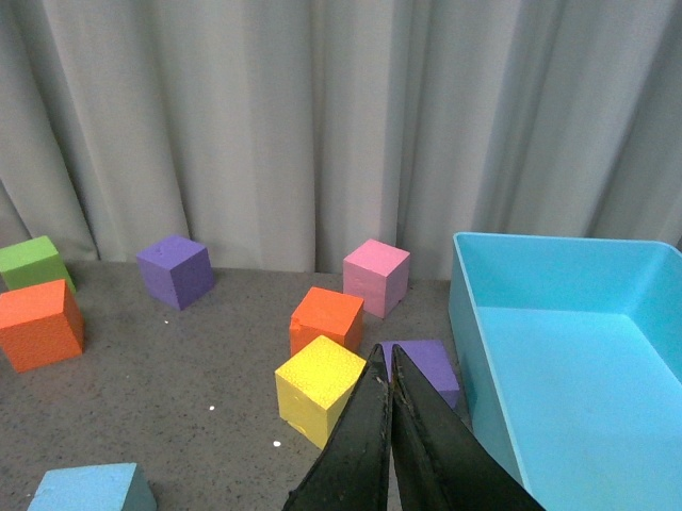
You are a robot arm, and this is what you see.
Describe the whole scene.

Several colourful cube-shaped blocks are scattered on a dark grey surface, with an open container on the right. A pair of dark gripper fingers reaches in from the bottom edge, and a curtain hangs across the background.

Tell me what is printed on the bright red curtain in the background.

The curtain in the background is actually plain grey, with no print visible on it.

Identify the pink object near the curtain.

It is a pink cube-shaped block.

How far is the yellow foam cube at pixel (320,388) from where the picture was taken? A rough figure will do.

Somewhere near 333 millimetres.

